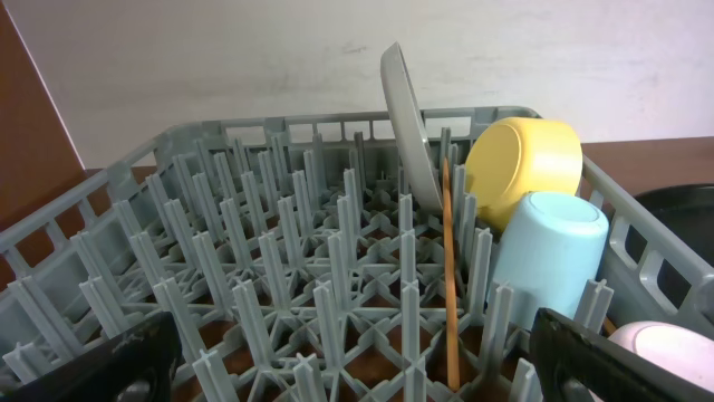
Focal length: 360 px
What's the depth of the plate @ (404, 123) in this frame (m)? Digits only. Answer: 0.298
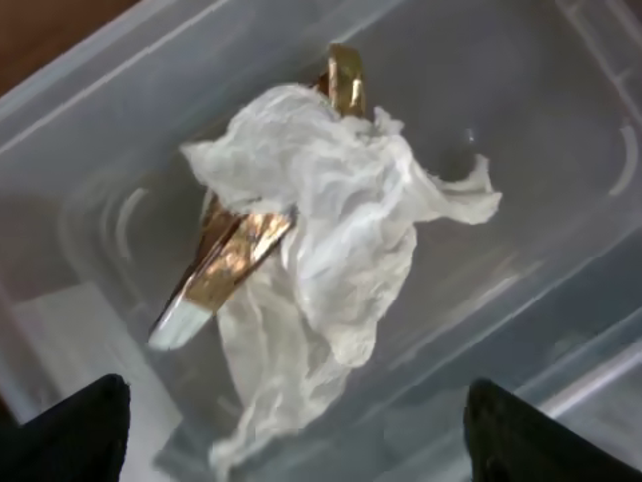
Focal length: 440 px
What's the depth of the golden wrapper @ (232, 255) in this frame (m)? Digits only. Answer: 0.202
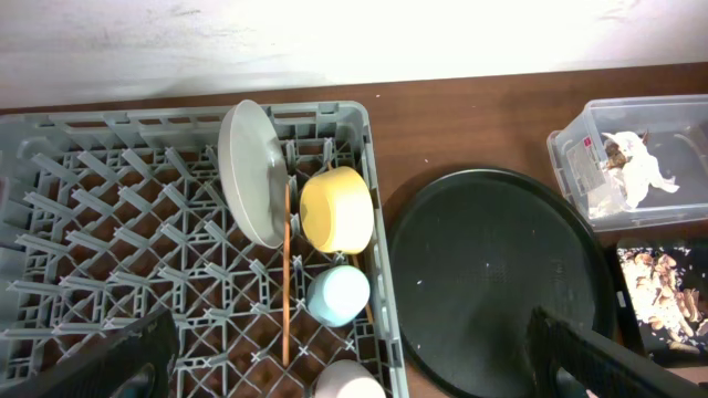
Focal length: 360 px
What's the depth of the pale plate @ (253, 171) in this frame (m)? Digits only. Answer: 0.480
